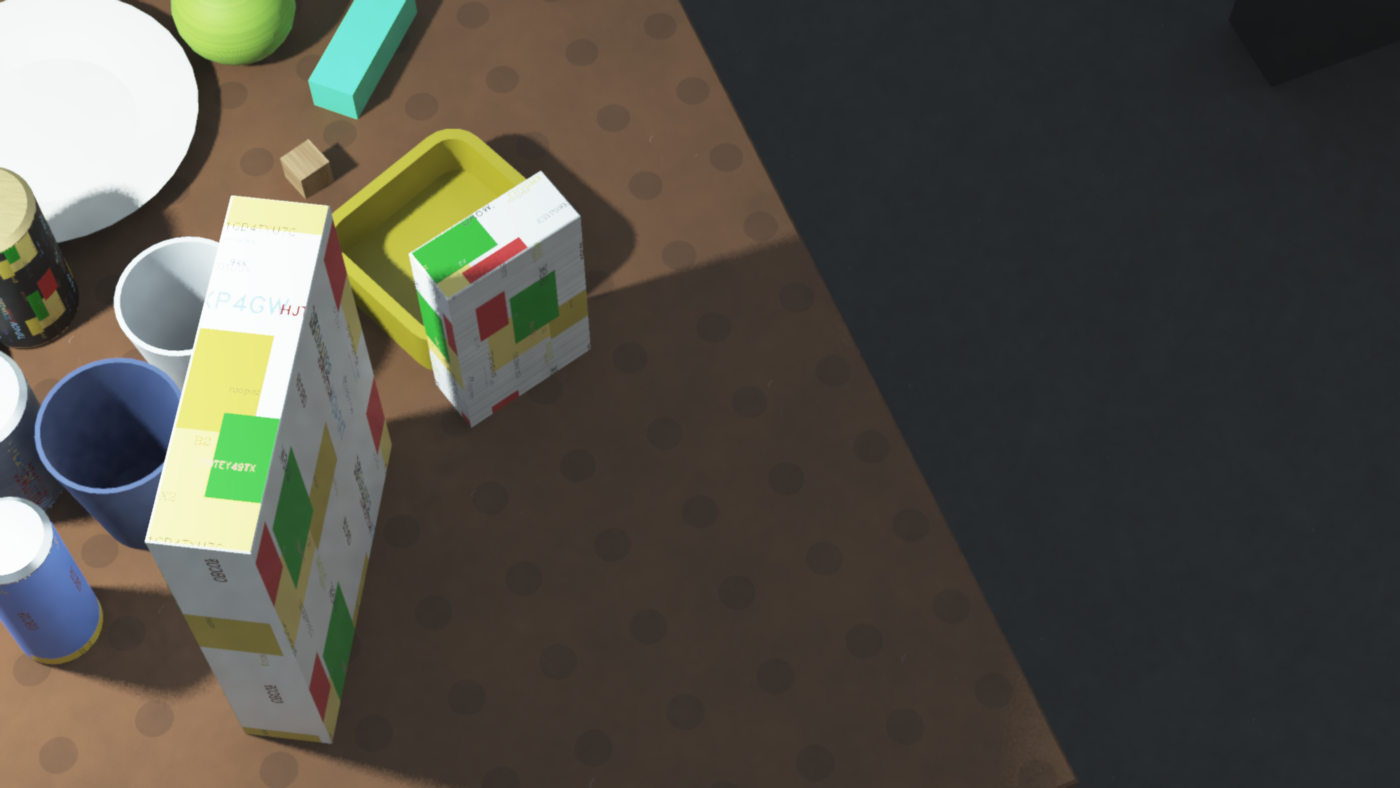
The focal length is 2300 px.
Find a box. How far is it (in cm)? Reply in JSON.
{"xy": [504, 298], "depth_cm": 135.6}
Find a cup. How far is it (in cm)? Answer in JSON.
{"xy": [110, 441], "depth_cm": 141.2}
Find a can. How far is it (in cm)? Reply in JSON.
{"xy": [43, 588], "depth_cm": 129.4}
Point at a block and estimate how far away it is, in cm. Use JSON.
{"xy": [307, 169], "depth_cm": 152.1}
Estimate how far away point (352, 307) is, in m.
1.286
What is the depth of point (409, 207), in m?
1.531
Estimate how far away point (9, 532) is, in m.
1.280
